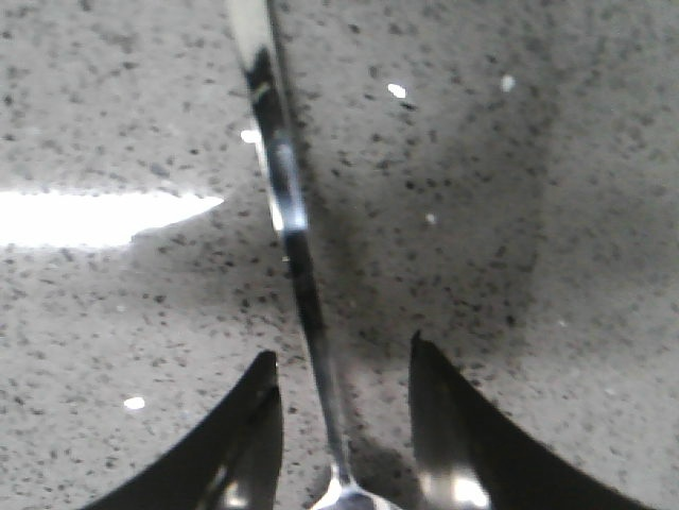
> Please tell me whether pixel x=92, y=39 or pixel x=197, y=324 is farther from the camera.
pixel x=197, y=324
